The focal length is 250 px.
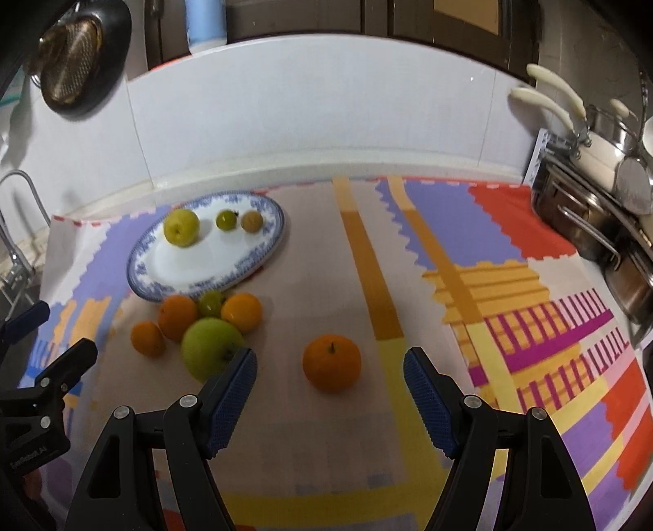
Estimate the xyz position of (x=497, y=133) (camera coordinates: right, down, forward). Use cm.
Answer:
(31.2, -24.9, 34.0)

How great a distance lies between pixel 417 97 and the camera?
0.306m

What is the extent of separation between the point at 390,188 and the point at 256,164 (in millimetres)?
211

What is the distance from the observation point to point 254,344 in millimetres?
196

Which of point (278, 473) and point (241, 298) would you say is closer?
point (278, 473)

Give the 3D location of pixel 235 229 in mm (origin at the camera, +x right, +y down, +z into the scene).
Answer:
(-118, -47, 309)

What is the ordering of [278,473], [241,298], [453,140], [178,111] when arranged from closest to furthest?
[278,473] < [241,298] < [178,111] < [453,140]

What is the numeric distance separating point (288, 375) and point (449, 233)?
26.1 cm

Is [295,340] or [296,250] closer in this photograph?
[295,340]

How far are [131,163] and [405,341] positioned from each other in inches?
18.86

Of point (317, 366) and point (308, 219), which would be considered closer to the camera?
point (317, 366)

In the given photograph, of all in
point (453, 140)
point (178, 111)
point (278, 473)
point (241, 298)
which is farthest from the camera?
point (453, 140)

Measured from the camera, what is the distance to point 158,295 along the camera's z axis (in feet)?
0.720

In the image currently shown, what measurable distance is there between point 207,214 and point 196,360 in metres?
0.256

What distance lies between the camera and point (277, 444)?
137 millimetres

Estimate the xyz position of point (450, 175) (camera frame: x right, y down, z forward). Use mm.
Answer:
(216, -162, 388)

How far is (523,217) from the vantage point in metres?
0.342

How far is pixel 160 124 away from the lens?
0.926 feet

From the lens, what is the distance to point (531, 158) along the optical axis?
14.46 inches

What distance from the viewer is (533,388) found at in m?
0.147

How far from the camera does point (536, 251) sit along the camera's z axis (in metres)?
0.282

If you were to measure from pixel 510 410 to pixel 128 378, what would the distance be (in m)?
0.334

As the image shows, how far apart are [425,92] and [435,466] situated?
448 mm
